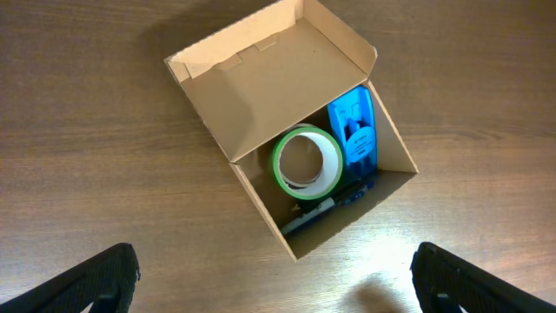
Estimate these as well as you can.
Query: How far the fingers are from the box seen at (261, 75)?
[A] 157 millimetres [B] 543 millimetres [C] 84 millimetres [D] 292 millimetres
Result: D
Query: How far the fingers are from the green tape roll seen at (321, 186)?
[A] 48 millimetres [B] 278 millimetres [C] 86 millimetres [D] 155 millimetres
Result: B
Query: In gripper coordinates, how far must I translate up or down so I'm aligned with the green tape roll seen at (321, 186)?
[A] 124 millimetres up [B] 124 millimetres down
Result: B
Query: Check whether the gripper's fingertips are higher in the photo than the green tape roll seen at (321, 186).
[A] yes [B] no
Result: B
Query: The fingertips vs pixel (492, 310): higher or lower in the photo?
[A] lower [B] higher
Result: B
